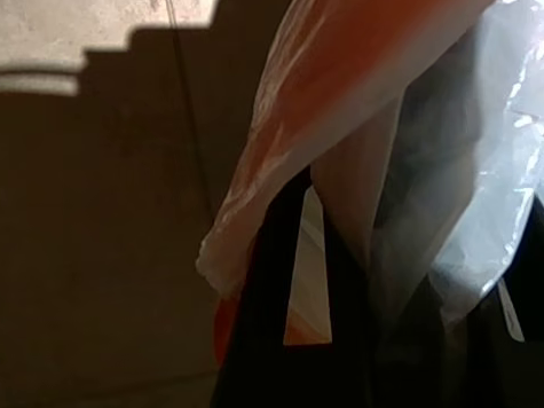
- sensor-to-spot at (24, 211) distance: 40 cm
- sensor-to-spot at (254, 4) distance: 38 cm
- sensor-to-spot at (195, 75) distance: 38 cm
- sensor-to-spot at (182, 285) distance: 40 cm
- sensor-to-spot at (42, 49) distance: 38 cm
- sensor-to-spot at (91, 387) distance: 41 cm
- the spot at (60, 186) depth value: 39 cm
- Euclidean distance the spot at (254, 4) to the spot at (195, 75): 5 cm
